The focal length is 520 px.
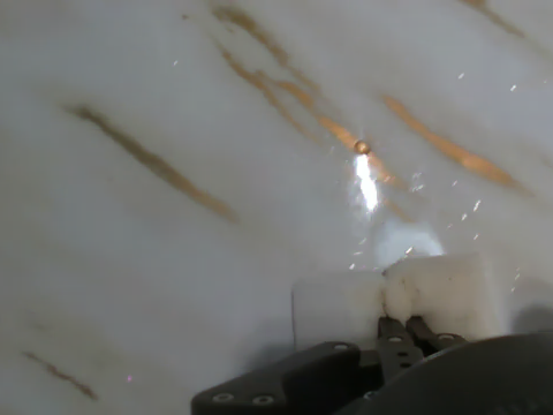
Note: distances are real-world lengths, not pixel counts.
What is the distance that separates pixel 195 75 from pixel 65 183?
75 millimetres

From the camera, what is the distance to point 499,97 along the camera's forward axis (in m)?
0.23

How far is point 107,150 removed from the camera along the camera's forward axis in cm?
23.9

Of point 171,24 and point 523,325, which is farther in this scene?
point 171,24

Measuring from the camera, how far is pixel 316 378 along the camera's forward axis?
120mm

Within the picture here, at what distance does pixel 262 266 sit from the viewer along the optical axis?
0.23m

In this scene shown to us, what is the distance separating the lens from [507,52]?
22.7 centimetres

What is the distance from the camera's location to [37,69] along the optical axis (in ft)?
0.81

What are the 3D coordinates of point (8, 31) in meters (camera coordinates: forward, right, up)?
(0.250, -0.122, 0.081)

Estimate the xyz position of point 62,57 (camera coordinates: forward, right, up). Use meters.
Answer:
(0.246, -0.097, 0.068)

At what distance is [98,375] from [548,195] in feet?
0.68

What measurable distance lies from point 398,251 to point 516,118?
0.259ft

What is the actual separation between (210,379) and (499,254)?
0.13 metres

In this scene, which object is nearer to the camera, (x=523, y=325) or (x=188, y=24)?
(x=523, y=325)

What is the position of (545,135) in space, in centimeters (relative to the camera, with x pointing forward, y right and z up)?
(22.1, 11.8, 3.2)

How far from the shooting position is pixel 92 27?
24.7cm

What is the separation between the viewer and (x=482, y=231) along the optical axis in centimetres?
22.0

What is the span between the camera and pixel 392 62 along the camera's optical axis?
0.23 m

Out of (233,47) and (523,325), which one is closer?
(523,325)

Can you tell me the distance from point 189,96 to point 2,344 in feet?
0.44

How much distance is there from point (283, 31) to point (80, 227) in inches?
4.95
